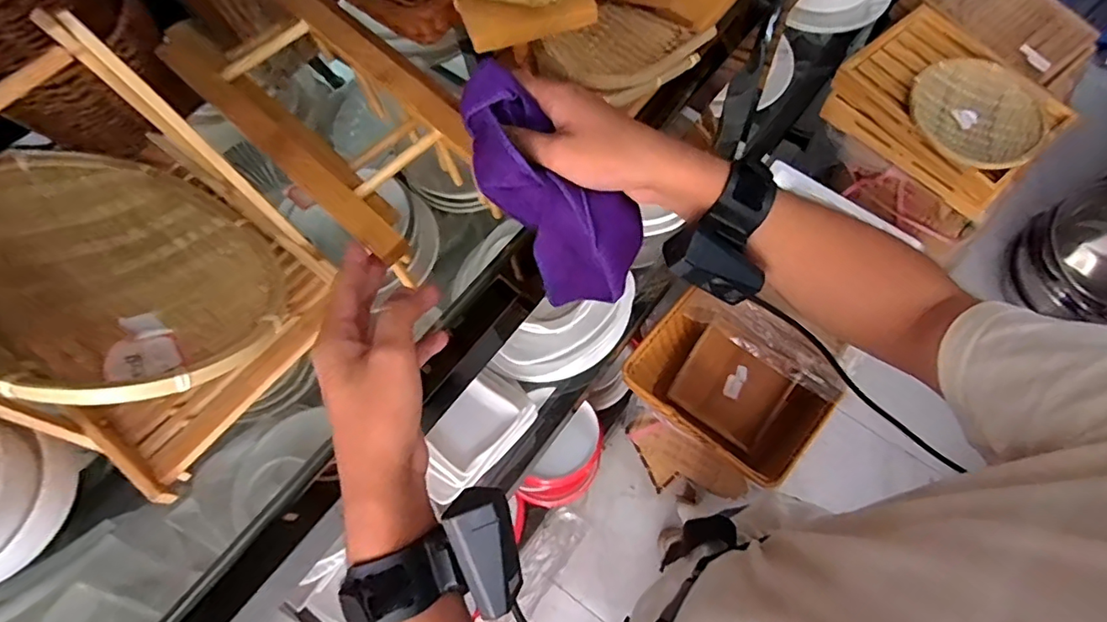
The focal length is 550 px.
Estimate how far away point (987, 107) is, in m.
1.02
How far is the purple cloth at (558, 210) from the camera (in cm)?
39.3
